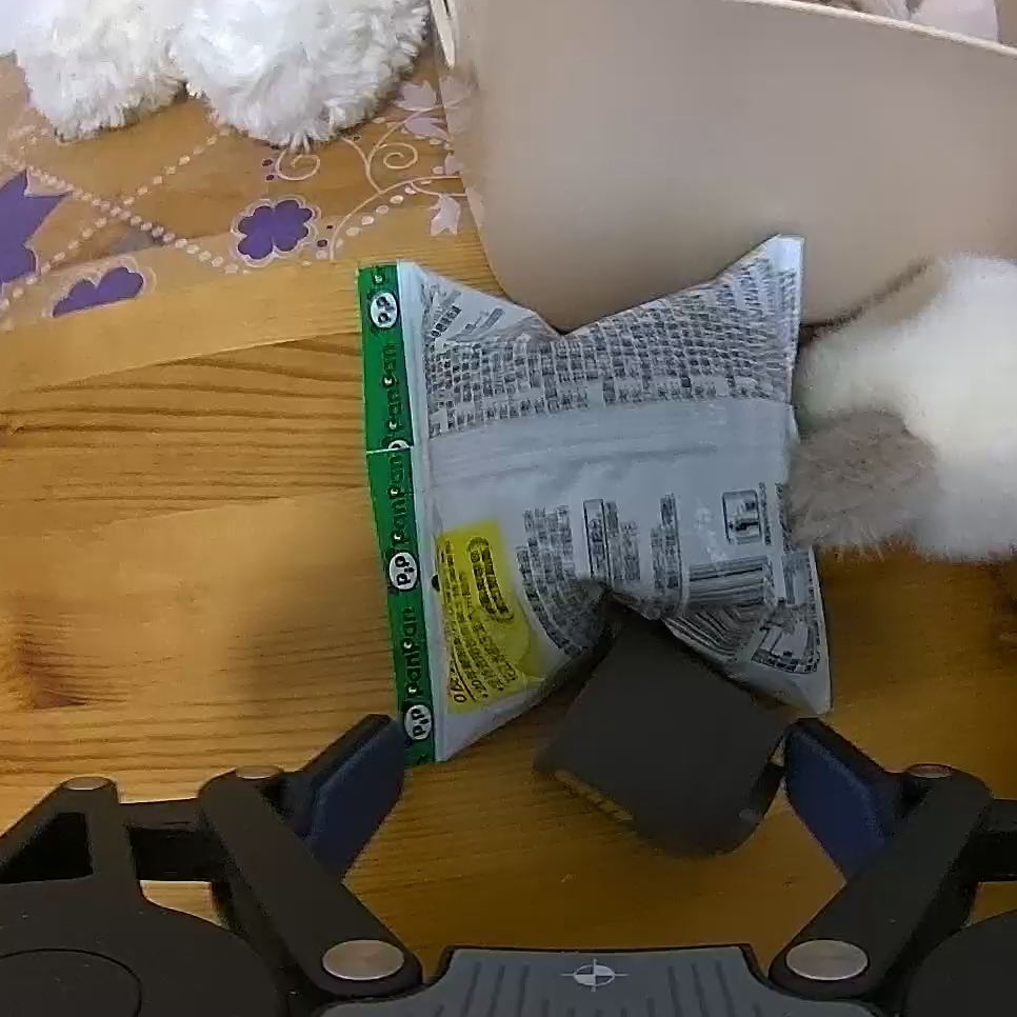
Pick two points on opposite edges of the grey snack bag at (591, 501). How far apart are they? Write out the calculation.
Actual size ≈ 7.8 cm
Endpoints: (374, 516), (783, 489)
Size in pixels = √((783 − 374)² + (516 − 489)²) = 410 px
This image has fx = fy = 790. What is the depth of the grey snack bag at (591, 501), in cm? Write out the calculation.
Distance = focal length × actual size ÷ size in pixels = 790 × 7.8 ÷ 410 = 15.0 cm
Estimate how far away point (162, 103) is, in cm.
22.0
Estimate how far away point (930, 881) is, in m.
0.072
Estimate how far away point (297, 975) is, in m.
0.061
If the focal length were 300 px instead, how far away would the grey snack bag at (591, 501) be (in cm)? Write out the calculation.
Distance = focal length × actual size ÷ size in pixels = 300 × 7.8 ÷ 410 = 5.7 cm
